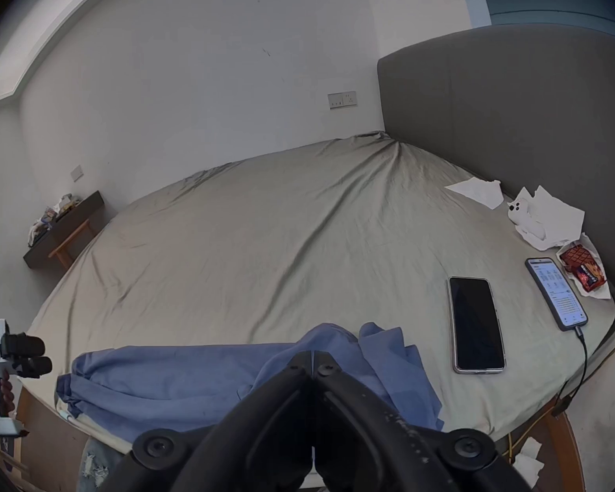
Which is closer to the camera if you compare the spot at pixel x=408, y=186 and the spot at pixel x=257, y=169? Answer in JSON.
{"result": "spot at pixel x=408, y=186"}

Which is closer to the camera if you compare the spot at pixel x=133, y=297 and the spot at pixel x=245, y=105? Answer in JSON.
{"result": "spot at pixel x=133, y=297"}

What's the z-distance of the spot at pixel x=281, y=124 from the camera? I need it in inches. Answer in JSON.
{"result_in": 49.8}

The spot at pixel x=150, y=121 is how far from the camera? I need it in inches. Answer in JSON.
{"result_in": 44.1}

